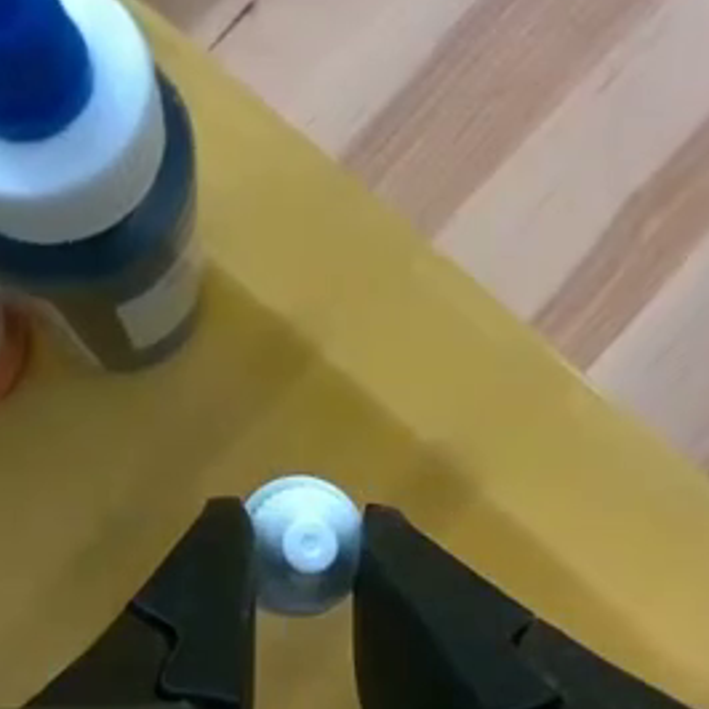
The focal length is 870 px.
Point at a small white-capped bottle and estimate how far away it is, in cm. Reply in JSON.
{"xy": [302, 547], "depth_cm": 9.9}
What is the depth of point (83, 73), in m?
0.086
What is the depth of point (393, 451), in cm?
18.3
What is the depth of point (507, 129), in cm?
19.2
